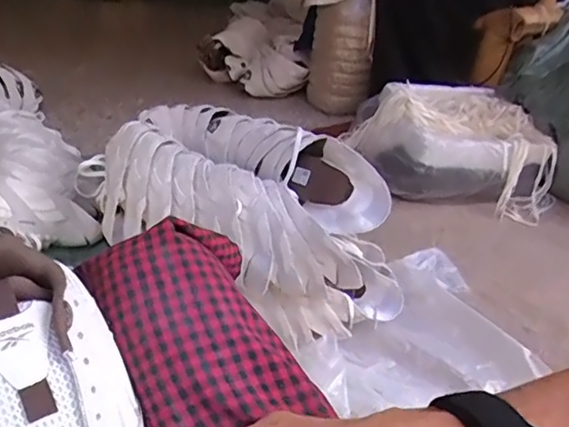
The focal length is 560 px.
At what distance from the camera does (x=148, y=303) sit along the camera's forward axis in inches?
14.17

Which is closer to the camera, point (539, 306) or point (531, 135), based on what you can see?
point (539, 306)

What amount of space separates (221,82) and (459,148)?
734 millimetres

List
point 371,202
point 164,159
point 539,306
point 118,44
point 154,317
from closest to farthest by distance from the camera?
point 154,317
point 164,159
point 371,202
point 539,306
point 118,44

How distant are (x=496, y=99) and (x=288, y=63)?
1.883 ft

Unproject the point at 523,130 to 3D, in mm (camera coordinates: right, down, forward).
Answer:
(533, -186, 1294)

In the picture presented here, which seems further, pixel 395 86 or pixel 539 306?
pixel 395 86

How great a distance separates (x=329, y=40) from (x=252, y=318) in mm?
1224

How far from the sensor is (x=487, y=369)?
3.037 ft

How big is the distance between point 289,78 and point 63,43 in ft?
2.604

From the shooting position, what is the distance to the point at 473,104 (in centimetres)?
135.4

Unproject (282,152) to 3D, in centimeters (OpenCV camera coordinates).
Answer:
(-0.3, -9.7, 90.4)

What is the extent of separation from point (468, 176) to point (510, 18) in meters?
0.476

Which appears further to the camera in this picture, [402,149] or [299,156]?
[402,149]

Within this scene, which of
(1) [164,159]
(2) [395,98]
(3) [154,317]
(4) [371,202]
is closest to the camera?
(3) [154,317]

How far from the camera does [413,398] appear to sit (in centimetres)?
87.1

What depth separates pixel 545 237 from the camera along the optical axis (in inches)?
51.43

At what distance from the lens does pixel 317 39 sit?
4.965ft

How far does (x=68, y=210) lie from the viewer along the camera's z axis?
0.916 meters

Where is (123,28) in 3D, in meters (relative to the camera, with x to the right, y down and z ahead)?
(-0.523, -0.602, 1.809)

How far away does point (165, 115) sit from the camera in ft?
3.196

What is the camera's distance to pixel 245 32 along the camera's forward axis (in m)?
1.622

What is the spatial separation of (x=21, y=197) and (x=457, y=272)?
2.687ft
